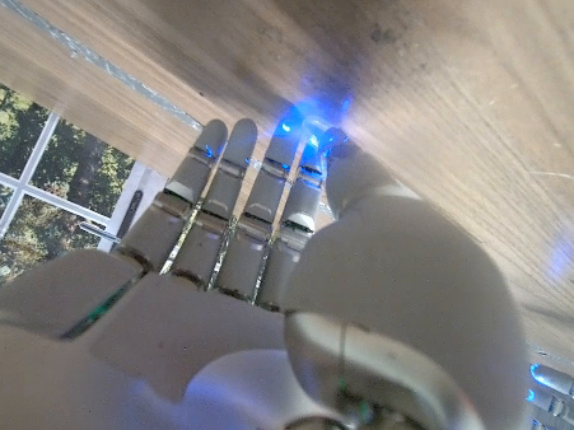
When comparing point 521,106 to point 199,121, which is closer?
point 521,106

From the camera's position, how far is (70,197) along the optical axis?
375 mm

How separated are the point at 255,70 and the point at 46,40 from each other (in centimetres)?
16.8

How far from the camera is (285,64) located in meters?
0.128

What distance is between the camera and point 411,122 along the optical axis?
0.438ft

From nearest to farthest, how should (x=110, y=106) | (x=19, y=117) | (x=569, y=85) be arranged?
1. (x=569, y=85)
2. (x=110, y=106)
3. (x=19, y=117)

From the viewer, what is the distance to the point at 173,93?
0.189 meters

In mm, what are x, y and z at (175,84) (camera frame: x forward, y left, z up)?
(178, 72, 77)

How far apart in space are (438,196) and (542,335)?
0.340 meters

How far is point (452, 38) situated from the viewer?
0.095 metres

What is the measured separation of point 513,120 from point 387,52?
0.051m

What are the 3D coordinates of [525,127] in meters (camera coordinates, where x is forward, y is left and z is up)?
(0.115, -0.085, 0.029)

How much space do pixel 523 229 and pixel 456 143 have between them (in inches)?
3.34

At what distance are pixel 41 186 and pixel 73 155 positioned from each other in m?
0.057

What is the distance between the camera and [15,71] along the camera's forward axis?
0.268 meters

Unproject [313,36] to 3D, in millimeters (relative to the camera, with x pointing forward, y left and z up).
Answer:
(110, -9, 61)

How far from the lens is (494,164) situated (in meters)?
0.139

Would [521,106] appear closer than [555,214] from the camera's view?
Yes

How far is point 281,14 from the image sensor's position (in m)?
0.106

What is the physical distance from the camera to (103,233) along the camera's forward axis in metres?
0.395

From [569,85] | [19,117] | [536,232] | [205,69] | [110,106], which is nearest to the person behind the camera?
[569,85]

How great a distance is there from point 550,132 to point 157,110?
0.757ft
